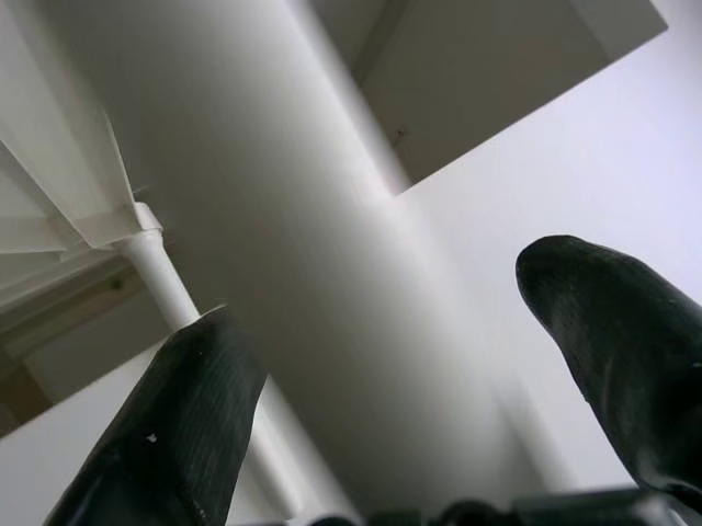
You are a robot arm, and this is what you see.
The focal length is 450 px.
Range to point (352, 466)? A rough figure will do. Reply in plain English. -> Measured from the camera, point (352, 466) is 7 centimetres away.
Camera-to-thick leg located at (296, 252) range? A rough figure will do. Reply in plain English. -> From the viewpoint of this photo, the thick leg located at (296, 252) is 7 centimetres away.
